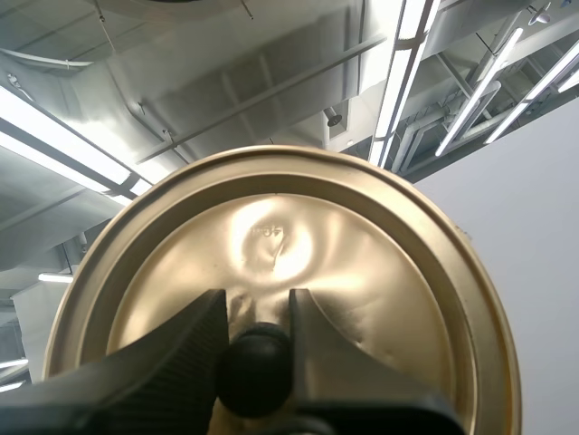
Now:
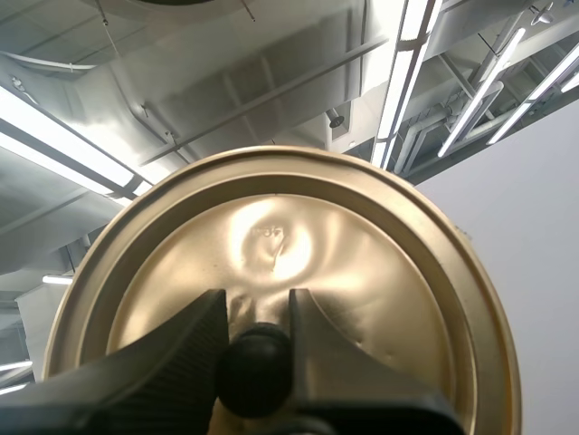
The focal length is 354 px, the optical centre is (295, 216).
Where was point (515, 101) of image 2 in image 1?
[512, 100]
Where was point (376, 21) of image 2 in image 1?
[375, 19]
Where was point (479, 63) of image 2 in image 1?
[476, 63]
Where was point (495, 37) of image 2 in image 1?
[493, 37]
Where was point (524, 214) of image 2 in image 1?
[521, 213]
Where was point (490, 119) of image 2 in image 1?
[488, 118]
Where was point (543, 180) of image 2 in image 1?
[540, 180]
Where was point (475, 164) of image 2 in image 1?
[472, 163]
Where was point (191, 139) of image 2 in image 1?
[188, 137]
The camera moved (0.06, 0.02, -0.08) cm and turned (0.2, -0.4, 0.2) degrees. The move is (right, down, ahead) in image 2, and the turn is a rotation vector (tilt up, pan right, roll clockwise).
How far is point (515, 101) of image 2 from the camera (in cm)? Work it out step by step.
Same point in image 1: (512, 100)
Lens distortion: small
Corrected for the turn = (512, 100) rotated by (-0.2, 0.4, -0.2) degrees = (515, 100)
Shift in y = 100 − 101 = -1 px, too small to triangulate
Depth ≈ 325.9 cm
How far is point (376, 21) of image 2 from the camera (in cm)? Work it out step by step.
Same point in image 1: (375, 19)
Lens distortion: small
Corrected for the turn = (375, 19) rotated by (-0.2, 0.4, -0.2) degrees = (377, 20)
Shift in x = 377 − 376 = 1 px, too small to triangulate
Depth ≈ 178.6 cm
